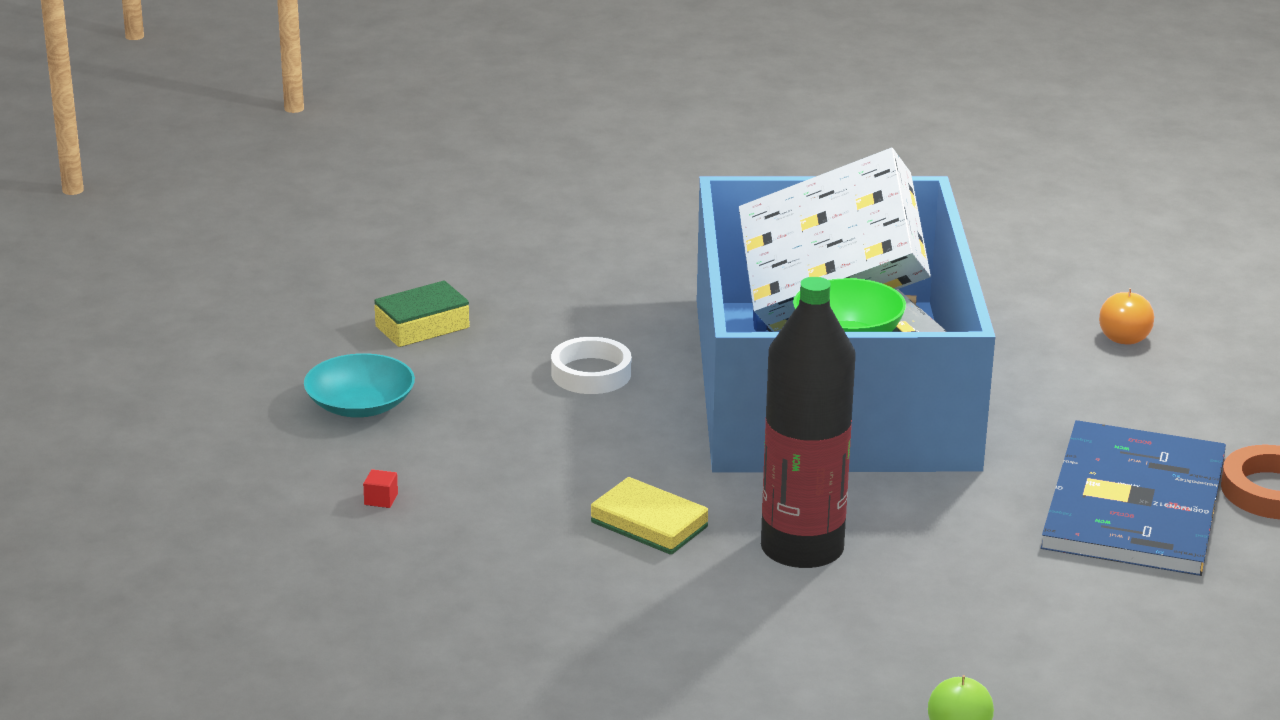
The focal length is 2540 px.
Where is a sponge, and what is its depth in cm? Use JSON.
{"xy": [421, 313], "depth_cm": 302.7}
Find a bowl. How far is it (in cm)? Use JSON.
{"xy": [359, 384], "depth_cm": 294.5}
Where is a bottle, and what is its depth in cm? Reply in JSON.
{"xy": [808, 434], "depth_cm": 255.4}
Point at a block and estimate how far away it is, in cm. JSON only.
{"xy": [380, 488], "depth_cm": 271.4}
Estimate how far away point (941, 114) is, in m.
3.641
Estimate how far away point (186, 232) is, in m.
3.291
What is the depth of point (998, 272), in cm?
321.6
